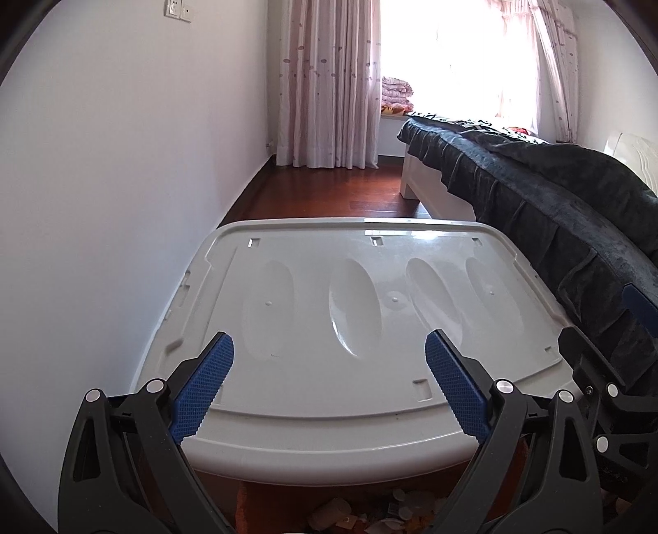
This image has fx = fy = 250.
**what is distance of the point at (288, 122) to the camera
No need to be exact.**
Roughly 169 cm from the viewpoint.

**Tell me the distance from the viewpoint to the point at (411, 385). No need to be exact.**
About 24 cm.

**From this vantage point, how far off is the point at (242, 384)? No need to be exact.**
I'd say 24 cm.

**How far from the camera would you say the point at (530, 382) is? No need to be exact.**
It's about 23 cm away.

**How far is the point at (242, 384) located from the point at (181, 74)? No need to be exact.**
Approximately 90 cm.

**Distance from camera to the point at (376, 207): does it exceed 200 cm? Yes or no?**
no

